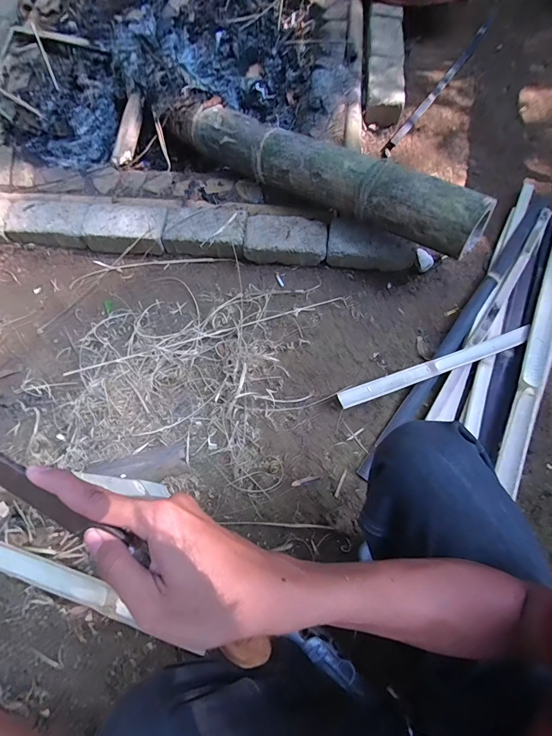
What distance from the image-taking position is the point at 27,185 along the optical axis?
102.9 cm

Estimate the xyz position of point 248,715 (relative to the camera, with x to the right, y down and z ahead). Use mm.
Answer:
(-24, 306, 325)

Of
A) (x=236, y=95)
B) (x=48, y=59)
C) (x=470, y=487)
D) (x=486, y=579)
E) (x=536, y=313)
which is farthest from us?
(x=48, y=59)

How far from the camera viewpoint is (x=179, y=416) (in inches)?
31.94

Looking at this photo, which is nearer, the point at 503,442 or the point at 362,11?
the point at 503,442

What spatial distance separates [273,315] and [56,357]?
1.737ft

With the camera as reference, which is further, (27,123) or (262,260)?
(27,123)

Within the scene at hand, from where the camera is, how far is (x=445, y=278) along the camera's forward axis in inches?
36.32

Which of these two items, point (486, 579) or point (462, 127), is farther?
point (462, 127)

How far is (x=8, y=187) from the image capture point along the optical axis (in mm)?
1031

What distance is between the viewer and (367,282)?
918mm

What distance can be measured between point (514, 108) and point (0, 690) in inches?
73.08

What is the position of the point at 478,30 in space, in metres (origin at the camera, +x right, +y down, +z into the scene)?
(0.654, -1.091, 1.193)

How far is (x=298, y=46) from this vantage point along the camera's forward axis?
1.218 meters

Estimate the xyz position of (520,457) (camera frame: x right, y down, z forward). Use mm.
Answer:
(493, 181, 742)

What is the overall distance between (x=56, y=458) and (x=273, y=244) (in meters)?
0.681

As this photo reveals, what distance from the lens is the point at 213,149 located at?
3.118 ft

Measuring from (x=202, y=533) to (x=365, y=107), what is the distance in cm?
123.5

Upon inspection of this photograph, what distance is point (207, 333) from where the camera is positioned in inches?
34.62

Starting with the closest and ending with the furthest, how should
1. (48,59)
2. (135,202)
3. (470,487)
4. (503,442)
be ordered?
(470,487)
(503,442)
(135,202)
(48,59)

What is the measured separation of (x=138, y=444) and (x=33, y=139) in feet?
3.463

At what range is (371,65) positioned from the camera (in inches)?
42.05

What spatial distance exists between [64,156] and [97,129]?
153 mm
